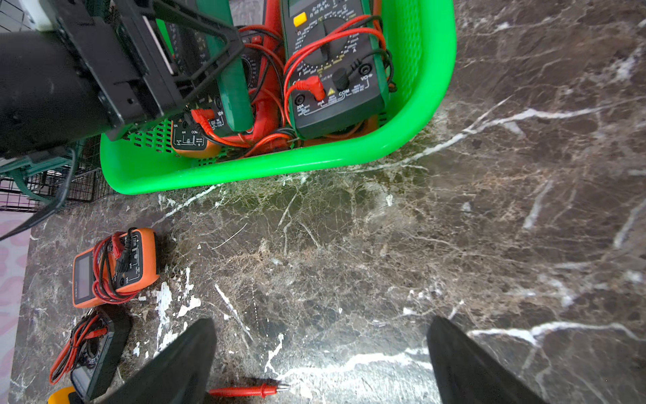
Quick one: tapping the orange meter @ column 111, row 266 to move it nearer the red probe @ column 251, row 389. left or right side, as seen in the image? left
Told to pick the object farther right in the photo, which should the robot choose: the green-black meter @ column 332, row 70 or the orange meter @ column 111, row 266? the green-black meter
